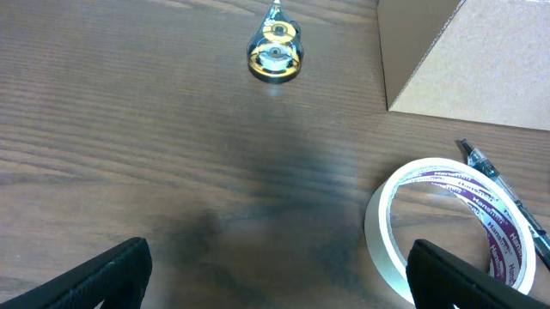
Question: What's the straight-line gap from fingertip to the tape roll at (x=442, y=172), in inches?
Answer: 5.6

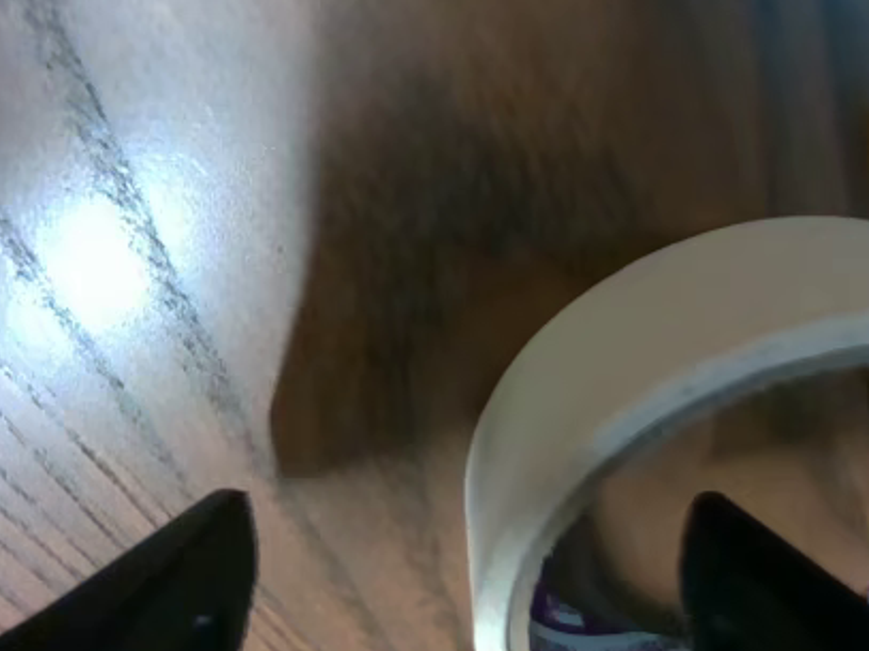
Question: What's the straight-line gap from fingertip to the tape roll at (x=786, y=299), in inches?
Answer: 2.1

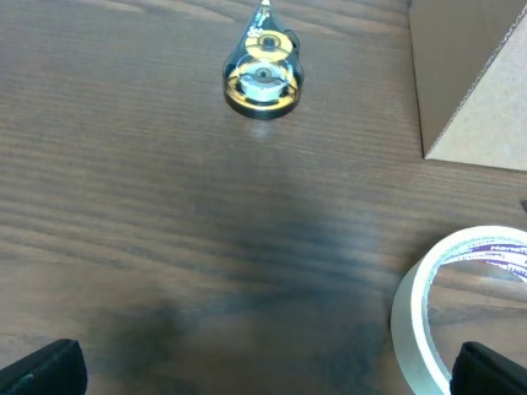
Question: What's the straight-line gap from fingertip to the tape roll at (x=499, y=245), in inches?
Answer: 5.5

